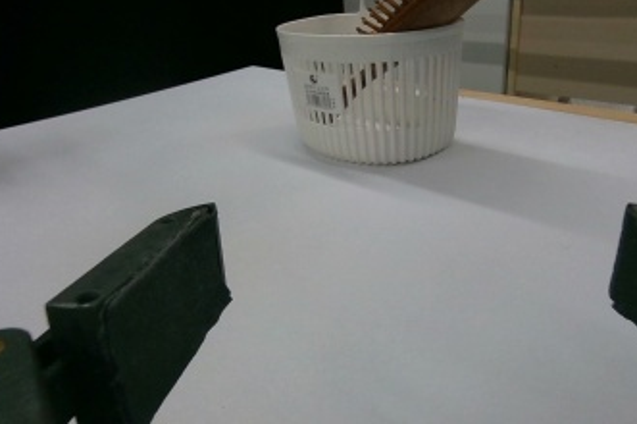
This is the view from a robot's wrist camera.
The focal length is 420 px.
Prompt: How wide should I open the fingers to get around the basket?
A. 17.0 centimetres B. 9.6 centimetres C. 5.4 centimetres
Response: B. 9.6 centimetres

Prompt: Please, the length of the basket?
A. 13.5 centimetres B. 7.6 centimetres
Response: A. 13.5 centimetres

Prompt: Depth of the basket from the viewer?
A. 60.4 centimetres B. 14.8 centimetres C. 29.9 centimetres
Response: C. 29.9 centimetres

